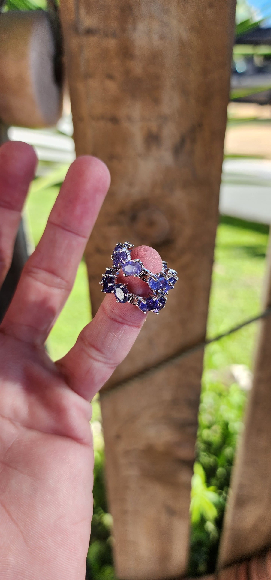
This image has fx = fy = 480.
<question>Can you tell whether the sterling silver setting is broader than 4 cm? (Y/N)</question>
<answer>N</answer>
<question>i need the depth for the sterling silver setting
(Unit: cm) Tell me briefly.</question>
<answer>I'd estimate 17 cm.</answer>
